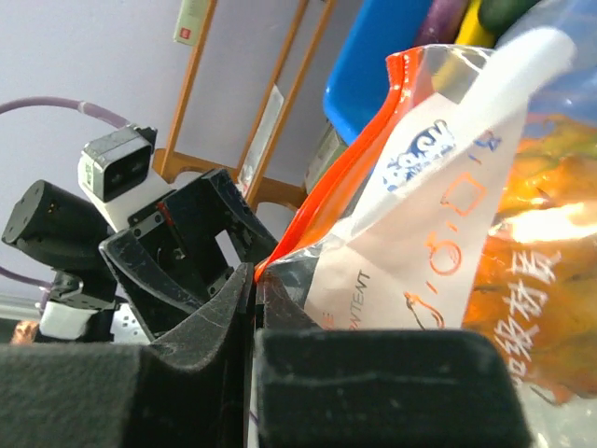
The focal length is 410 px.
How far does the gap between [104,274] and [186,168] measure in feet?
1.060

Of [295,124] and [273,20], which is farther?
[295,124]

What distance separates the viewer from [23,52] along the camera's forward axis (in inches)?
23.97

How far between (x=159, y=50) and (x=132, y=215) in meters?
0.487

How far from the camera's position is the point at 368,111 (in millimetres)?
521

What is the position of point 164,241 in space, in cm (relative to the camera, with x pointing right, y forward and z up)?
(-9.9, 29.4, -1.3)

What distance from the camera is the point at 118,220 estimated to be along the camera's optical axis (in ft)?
0.907

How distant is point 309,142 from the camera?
0.738 meters

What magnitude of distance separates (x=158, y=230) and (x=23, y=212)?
0.392ft

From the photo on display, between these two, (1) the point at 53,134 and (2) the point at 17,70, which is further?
(1) the point at 53,134

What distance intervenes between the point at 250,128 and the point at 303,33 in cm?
18.8

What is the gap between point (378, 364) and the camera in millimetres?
34

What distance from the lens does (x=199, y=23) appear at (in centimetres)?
52.7

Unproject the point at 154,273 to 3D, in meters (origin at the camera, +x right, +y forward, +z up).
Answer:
(-0.095, 0.260, -0.033)

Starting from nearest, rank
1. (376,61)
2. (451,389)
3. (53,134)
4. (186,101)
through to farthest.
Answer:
(451,389)
(376,61)
(186,101)
(53,134)

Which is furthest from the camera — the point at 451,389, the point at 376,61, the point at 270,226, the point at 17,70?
the point at 270,226

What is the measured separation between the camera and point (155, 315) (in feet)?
0.896

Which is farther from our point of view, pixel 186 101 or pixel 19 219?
pixel 186 101

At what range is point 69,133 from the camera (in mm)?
679

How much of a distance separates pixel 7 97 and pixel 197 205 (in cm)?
54.4

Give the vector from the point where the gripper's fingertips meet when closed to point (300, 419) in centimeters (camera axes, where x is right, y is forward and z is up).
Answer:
(1.5, -11.8, 0.3)

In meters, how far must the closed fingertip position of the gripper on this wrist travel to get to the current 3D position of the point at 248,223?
0.181

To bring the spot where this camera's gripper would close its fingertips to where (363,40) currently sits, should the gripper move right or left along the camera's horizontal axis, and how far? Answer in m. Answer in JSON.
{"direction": "right", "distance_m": 0.093}

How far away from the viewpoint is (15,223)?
312 mm

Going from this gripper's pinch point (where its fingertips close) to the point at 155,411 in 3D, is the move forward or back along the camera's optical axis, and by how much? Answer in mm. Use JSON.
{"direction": "back", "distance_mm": 111}

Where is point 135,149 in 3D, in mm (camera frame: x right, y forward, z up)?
(-108, 260, 49)

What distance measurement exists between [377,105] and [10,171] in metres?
0.643
